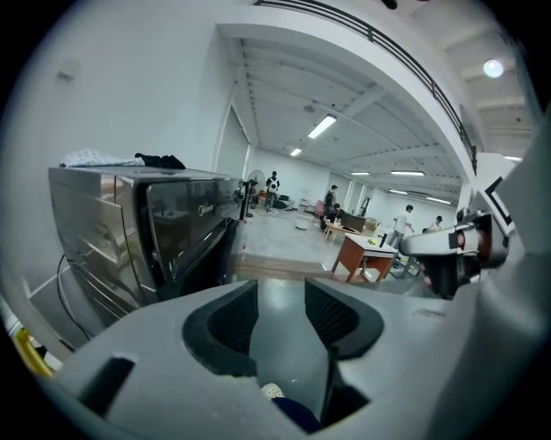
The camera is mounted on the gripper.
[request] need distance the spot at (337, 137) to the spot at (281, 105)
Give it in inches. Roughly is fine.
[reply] 71 in
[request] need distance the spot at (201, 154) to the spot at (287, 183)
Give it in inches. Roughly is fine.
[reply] 185 in
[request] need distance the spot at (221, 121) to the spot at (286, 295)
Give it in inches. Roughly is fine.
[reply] 98 in
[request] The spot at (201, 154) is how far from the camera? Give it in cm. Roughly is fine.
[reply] 143 cm
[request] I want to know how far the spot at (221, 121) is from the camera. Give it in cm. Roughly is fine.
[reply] 167 cm
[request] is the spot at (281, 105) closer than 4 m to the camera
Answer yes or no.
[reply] yes
